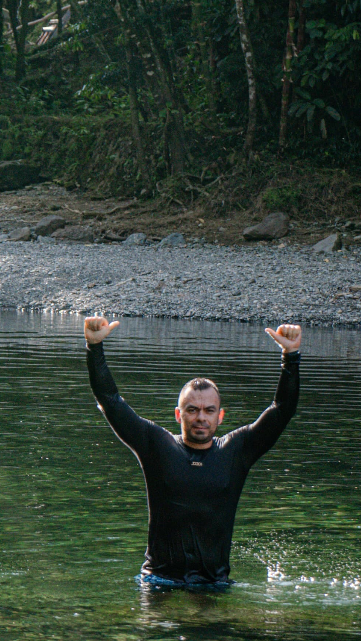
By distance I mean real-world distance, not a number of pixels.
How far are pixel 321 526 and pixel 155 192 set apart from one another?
20529 millimetres

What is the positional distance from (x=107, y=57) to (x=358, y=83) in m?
5.55

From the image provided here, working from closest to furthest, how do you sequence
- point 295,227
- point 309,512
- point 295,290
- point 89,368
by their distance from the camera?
1. point 89,368
2. point 309,512
3. point 295,290
4. point 295,227

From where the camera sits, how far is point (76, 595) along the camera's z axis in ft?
22.3

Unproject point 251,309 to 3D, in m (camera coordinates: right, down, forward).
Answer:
(1.01, -0.15, 20.31)

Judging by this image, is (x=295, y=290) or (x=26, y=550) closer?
(x=26, y=550)

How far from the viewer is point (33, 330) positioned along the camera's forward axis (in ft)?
63.5

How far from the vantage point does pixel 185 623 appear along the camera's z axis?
6.36 metres

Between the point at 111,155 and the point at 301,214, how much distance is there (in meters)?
6.15

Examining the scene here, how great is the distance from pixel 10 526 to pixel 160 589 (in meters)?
1.63

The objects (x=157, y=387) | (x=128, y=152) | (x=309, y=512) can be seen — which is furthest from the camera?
(x=128, y=152)

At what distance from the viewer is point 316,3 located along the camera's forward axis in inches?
1068

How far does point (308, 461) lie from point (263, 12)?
60.7 feet

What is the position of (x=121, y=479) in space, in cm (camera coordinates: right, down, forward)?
(-42, 112, 1011)

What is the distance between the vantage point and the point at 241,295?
68.6 ft

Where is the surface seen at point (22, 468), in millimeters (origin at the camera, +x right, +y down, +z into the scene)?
(-1109, 1039, 10066)

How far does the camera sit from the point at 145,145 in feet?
97.1

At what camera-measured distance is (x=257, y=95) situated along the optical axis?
27.7m

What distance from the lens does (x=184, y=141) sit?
2847 centimetres

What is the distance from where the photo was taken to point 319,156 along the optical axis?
27.4m

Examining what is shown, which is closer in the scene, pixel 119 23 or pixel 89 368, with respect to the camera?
pixel 89 368

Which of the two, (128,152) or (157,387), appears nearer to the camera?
(157,387)

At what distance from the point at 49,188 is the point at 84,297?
32.9ft
